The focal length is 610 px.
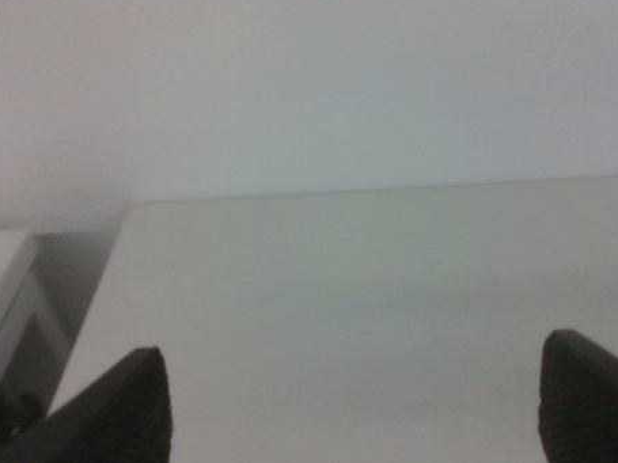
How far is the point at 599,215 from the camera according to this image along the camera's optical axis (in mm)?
560

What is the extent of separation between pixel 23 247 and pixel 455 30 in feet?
1.495

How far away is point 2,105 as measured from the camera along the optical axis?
581 mm

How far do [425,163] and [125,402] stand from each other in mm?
538

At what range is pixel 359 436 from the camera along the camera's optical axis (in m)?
0.400

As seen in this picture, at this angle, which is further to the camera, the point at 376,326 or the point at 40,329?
the point at 40,329

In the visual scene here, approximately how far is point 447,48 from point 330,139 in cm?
13.7

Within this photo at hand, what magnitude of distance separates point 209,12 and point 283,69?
77mm

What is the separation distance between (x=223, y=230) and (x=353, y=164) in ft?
0.469

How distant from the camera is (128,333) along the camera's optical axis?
1.631 feet

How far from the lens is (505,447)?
15.03 inches

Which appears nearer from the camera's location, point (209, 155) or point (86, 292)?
point (209, 155)

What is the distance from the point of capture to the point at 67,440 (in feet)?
0.277

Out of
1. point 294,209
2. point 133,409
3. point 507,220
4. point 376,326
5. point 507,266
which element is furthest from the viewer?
point 294,209

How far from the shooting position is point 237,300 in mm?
514

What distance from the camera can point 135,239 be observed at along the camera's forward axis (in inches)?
23.57

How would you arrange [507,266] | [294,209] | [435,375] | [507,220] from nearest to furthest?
[435,375]
[507,266]
[507,220]
[294,209]

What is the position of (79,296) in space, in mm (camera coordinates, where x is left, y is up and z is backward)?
(261, -75, -723)

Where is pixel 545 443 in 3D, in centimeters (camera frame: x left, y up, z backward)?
(-4.5, -4.1, -11.6)

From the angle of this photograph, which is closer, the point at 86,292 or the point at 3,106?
the point at 3,106

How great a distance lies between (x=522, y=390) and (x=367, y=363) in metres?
0.109

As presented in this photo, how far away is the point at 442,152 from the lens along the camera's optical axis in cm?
60.1

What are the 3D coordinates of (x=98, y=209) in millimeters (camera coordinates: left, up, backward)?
(216, 22, -650)
